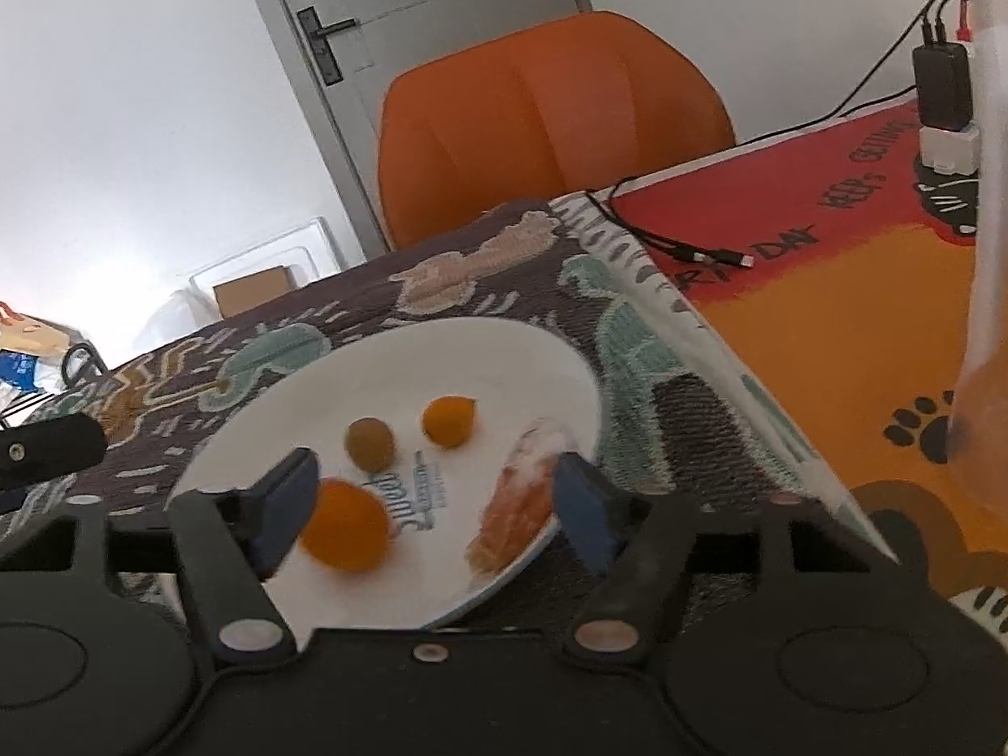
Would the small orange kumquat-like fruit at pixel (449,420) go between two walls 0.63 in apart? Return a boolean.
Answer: False
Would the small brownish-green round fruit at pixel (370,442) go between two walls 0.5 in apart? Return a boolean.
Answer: False
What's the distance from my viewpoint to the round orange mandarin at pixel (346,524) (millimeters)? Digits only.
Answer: 224
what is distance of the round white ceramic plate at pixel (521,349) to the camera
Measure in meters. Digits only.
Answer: 0.291
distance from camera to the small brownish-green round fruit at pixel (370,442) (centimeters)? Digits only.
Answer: 28.6
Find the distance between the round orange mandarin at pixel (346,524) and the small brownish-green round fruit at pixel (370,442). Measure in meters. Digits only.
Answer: 0.065
